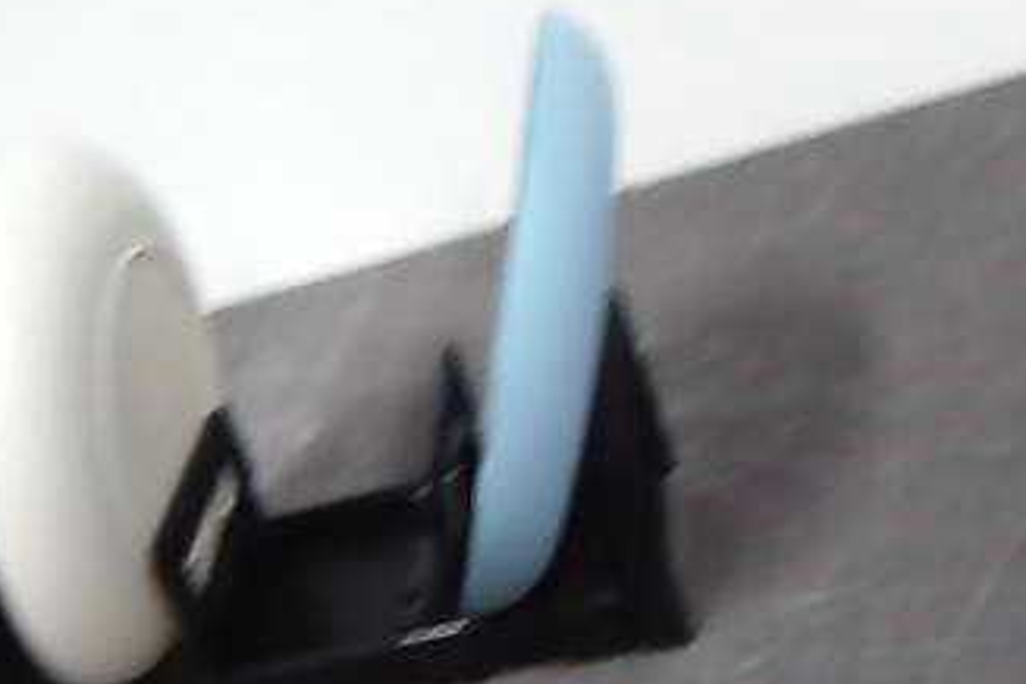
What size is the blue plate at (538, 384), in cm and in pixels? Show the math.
Physical size: about 17.1 cm
Edge pixels: (509, 602), (591, 43)
Size in the image = sqrt((591 - 509)^2 + (602 - 43)^2) = 565 px
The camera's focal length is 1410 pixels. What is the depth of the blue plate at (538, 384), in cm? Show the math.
Depth = focal length * physical size / size in the image = 1410 * 17.1 / 565 = 42.7 cm
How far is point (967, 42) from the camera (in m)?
0.728
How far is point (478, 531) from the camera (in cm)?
42.5
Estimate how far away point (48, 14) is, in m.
0.807
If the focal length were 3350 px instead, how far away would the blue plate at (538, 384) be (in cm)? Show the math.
Depth = focal length * physical size / size in the image = 3350 * 17.1 / 565 = 101.4 cm
